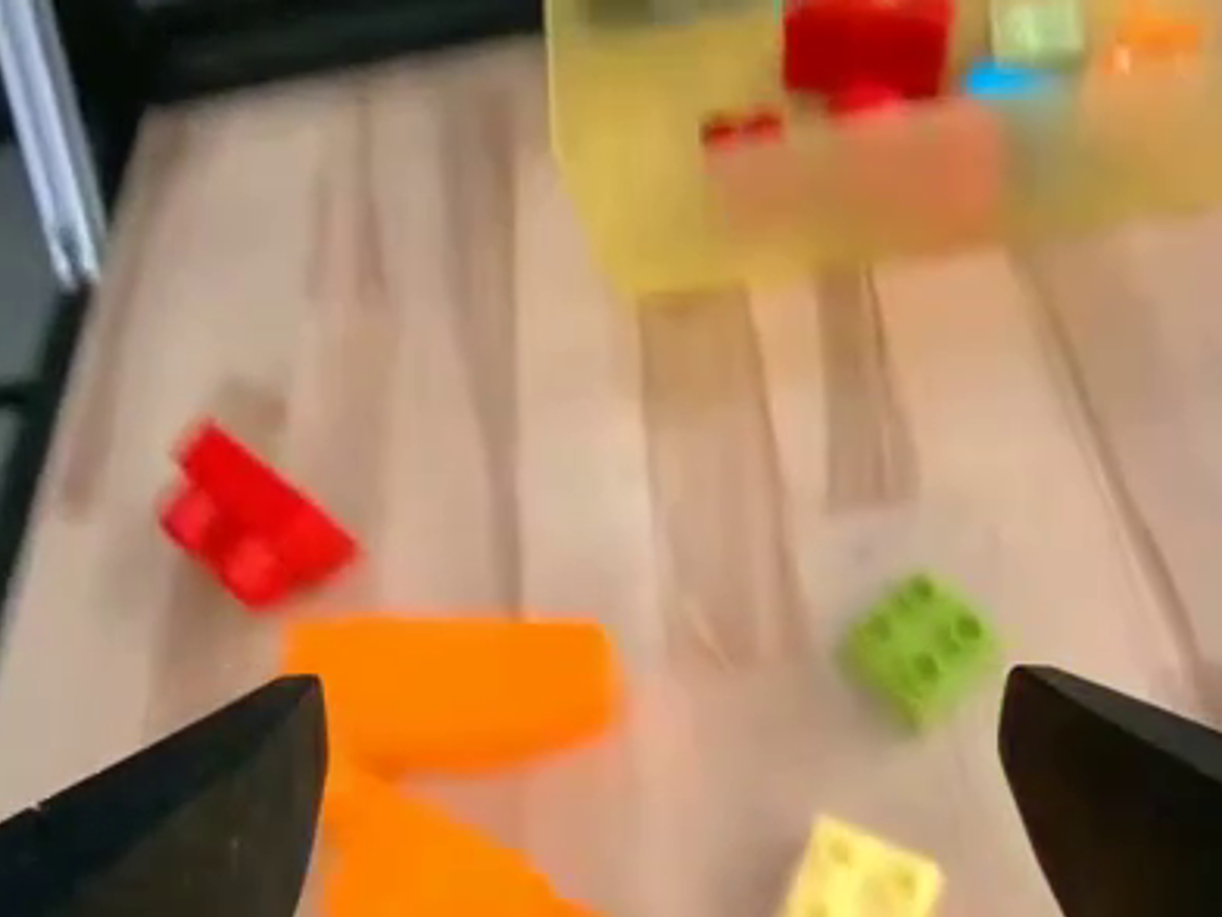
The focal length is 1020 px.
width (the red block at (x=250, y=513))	3.8 cm
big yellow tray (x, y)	(x=942, y=157)
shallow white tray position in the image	shallow white tray not visible
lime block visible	yes
